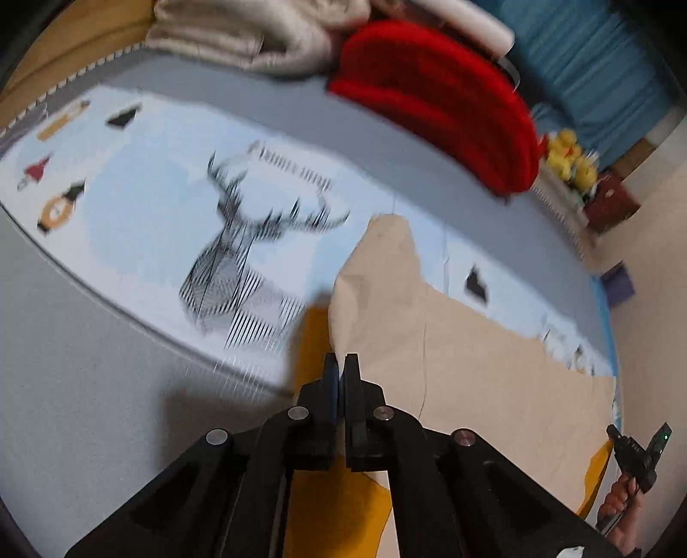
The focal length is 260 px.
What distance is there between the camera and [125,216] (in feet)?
0.606

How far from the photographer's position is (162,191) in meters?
0.213

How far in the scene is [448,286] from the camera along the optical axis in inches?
12.91

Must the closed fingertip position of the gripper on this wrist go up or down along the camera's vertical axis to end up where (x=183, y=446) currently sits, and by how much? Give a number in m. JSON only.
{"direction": "down", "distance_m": 0.075}

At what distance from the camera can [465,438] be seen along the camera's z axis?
63 millimetres

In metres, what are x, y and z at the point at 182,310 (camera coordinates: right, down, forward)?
(-0.127, 0.015, 0.182)

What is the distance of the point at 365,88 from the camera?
17.08 inches

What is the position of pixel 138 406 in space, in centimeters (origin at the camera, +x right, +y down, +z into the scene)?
(-14.8, 8.3, 13.6)

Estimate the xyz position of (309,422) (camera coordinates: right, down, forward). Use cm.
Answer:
(-1.0, 4.1, 7.6)

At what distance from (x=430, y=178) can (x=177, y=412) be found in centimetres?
51.0

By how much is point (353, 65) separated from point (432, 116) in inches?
7.97

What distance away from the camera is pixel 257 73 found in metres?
0.394

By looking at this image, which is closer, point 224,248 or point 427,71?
point 224,248

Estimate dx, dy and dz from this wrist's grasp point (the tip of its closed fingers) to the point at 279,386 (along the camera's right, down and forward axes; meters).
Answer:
(-0.049, 0.039, 0.061)

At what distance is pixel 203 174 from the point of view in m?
0.243

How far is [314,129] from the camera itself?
36.5 centimetres

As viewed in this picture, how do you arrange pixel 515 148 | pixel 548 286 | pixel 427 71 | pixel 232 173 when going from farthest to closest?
pixel 548 286
pixel 515 148
pixel 427 71
pixel 232 173

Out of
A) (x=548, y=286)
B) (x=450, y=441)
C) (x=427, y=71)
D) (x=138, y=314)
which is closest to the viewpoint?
(x=450, y=441)

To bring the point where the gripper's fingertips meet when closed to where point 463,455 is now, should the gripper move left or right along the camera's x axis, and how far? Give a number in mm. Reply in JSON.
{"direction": "right", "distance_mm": 34}

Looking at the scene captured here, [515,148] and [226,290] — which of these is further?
[515,148]

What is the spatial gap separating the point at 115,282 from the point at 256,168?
20.3 cm

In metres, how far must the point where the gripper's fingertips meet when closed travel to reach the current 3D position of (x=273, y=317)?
0.102

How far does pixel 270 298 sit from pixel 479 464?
19.8 cm

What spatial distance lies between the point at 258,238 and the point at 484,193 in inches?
22.33

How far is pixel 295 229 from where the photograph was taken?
26.3 centimetres

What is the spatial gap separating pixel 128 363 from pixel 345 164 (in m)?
0.357

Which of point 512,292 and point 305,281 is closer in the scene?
point 305,281
